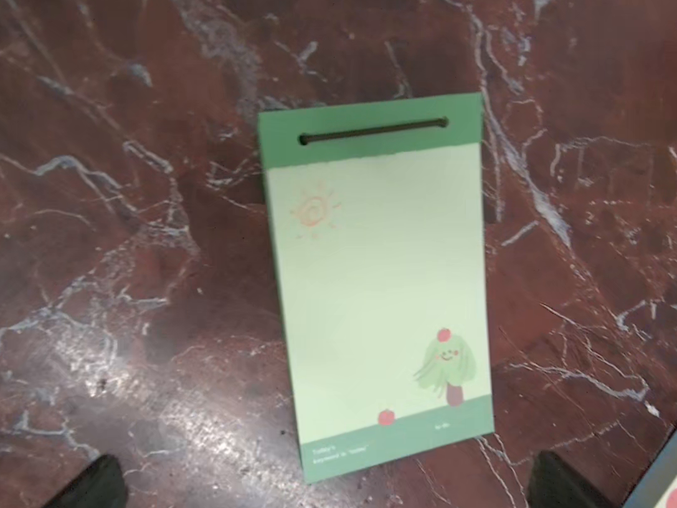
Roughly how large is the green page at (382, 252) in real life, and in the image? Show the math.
Actual span ≈ 14.1 cm
Edges: (369, 104), (400, 456)
Apparent span = √((400 − 369)² + (456 − 104)²) = 353 px
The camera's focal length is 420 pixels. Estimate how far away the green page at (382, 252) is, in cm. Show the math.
Depth = focal length × actual span / apparent span = 420 × 14.1 / 353 = 16.8 cm
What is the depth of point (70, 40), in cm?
15.2
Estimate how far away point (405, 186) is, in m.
0.171
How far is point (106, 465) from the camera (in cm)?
8.9
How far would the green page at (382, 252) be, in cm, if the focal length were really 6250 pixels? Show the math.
Depth = focal length × actual span / apparent span = 6250 × 14.1 / 353 = 249.6 cm
